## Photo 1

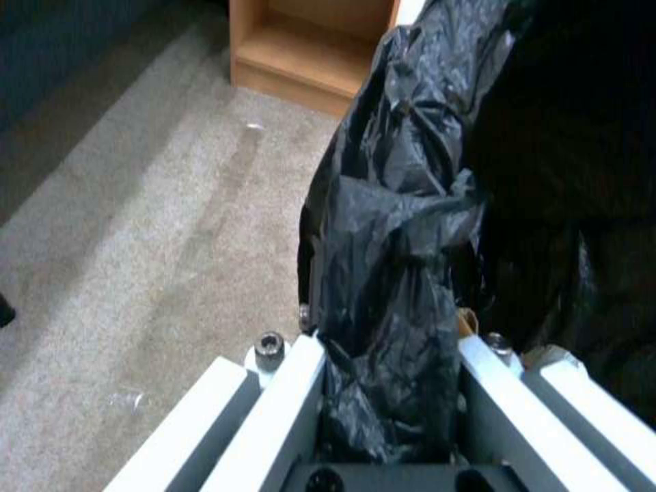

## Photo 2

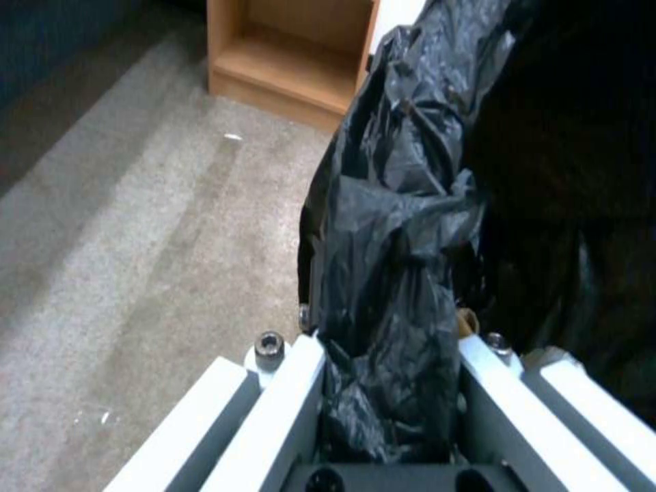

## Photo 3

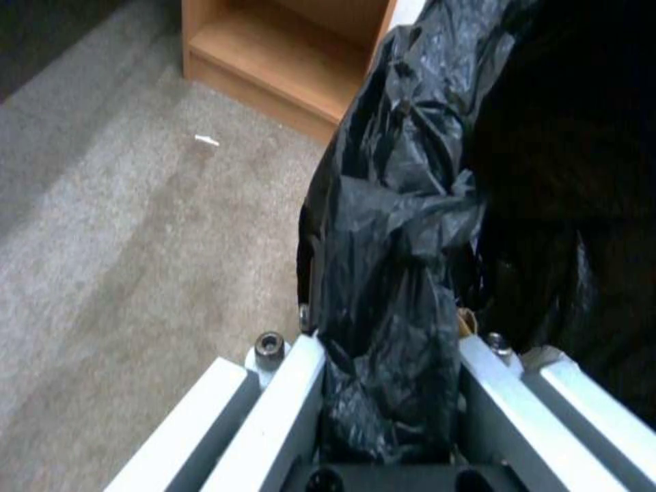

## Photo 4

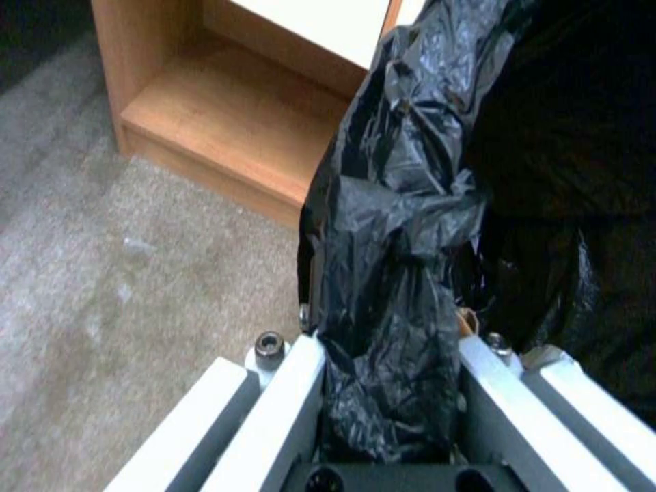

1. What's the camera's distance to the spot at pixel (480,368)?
around 8.2 cm
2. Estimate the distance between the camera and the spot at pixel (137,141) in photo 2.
around 75.6 cm
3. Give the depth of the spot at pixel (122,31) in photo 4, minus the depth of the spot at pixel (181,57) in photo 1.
-44.1 cm
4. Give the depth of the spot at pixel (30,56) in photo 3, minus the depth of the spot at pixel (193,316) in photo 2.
11.0 cm
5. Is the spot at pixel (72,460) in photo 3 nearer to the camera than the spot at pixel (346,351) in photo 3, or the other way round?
the spot at pixel (346,351) in photo 3
